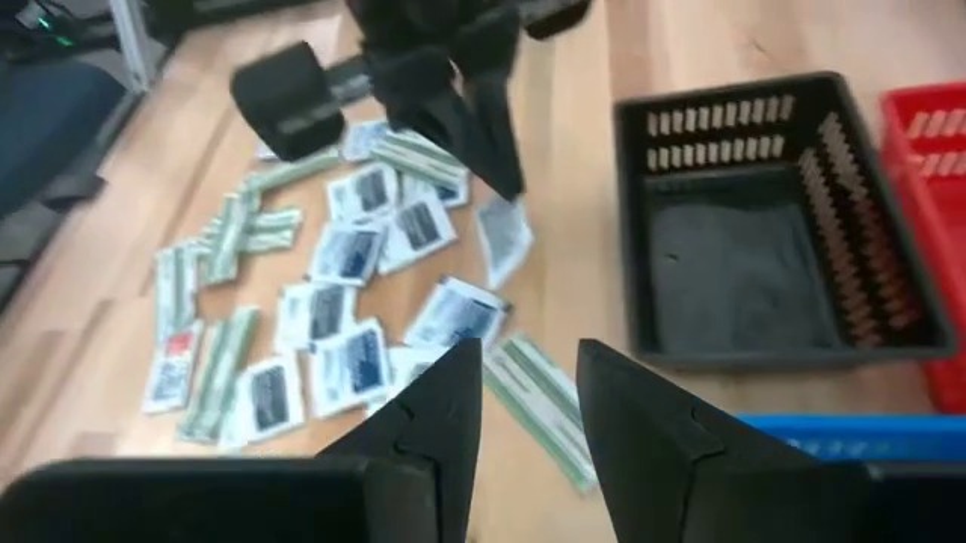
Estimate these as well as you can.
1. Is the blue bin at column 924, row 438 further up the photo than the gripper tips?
no
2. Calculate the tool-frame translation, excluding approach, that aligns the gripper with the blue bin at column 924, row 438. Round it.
14 cm right, 5 cm down
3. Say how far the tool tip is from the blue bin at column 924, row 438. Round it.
15 cm
